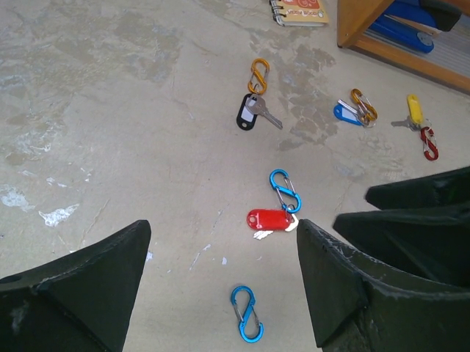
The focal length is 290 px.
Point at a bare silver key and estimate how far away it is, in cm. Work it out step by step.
Location: (258, 108)
Edge pixels: (249, 98), (279, 128)
Size in pixels = √((279 - 249)² + (128 - 98)²) = 42 px
True size ≈ 5.1 cm
Depth = focal length × true size / size in pixels = 290 × 5.1 / 42 = 35.2 cm
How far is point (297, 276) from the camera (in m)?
0.300
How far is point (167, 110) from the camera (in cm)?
30.5
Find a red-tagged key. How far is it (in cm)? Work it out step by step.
Location: (260, 219)
Edge pixels: (247, 219), (291, 220)
Size in pixels = √((291 - 247)² + (220 - 219)²) = 44 px
True size ≈ 4.9 cm
Depth = focal length × true size / size in pixels = 290 × 4.9 / 44 = 32.3 cm
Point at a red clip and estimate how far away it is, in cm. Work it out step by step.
Location: (428, 138)
Edge pixels: (425, 127), (432, 160)
Size in pixels = √((432 - 425)² + (160 - 127)²) = 34 px
True size ≈ 5.0 cm
Depth = focal length × true size / size in pixels = 290 × 5.0 / 34 = 42.6 cm
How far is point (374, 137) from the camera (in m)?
0.383
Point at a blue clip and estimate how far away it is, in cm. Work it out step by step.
Location: (281, 190)
Edge pixels: (274, 170), (295, 212)
Size in pixels = √((295 - 274)² + (212 - 170)²) = 47 px
True size ≈ 5.2 cm
Depth = focal length × true size / size in pixels = 290 × 5.2 / 47 = 32.1 cm
